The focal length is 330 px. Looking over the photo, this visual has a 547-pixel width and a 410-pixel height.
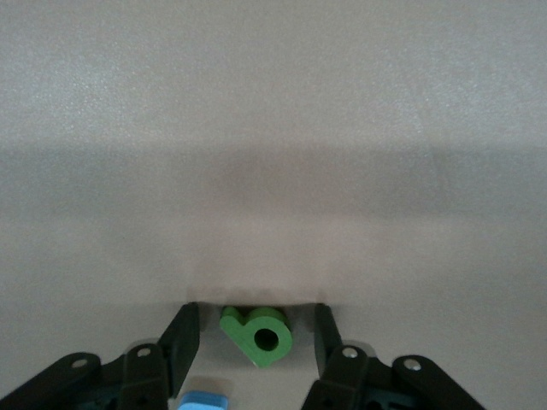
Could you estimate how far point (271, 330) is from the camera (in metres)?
0.155

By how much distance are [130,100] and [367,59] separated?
0.319 feet

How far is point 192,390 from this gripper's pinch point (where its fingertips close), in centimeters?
4.3

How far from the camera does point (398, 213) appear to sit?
0.144 m

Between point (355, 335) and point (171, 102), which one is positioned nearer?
point (171, 102)

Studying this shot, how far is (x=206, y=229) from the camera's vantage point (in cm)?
14.7

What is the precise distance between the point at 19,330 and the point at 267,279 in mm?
123

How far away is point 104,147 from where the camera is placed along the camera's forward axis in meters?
0.139

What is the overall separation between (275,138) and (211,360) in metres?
0.111

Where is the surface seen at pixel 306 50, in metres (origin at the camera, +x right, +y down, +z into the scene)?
(0.012, -0.062, 0.130)

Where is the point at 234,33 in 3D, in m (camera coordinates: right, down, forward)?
(-0.016, -0.069, 0.129)

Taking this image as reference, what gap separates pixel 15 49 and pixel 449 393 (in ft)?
0.642

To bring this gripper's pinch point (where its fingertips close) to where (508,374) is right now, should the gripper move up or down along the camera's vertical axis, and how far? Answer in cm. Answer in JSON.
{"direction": "down", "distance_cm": 1.9}

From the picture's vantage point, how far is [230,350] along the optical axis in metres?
0.160

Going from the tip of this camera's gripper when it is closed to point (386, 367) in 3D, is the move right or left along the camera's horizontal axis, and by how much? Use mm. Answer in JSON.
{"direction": "right", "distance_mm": 48}

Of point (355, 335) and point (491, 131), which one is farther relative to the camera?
point (355, 335)

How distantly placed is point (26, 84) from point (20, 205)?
0.052 metres

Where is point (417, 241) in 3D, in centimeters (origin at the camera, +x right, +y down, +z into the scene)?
(6.3, 1.5, 14.7)

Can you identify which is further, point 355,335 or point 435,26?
point 355,335

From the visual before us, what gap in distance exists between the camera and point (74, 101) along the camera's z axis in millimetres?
135

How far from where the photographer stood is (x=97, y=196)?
14.4cm

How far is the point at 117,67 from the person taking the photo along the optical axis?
0.434 ft

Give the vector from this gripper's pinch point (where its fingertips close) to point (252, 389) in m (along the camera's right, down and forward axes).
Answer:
(-0.001, 0.028, 0.000)

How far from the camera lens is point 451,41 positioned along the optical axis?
12.9 centimetres

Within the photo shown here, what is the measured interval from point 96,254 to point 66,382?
0.210 feet
